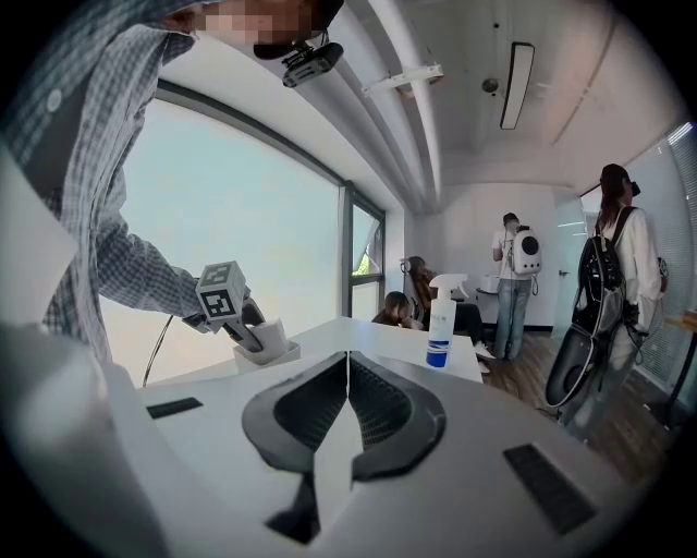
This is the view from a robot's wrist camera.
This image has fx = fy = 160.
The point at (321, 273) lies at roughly 1.3 metres from the camera.
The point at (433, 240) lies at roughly 2.7 metres from the camera.
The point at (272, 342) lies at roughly 0.3 metres from the camera.
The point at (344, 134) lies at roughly 0.8 metres from the camera.
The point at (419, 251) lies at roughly 2.8 metres from the camera.
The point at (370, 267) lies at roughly 2.1 metres from the camera.
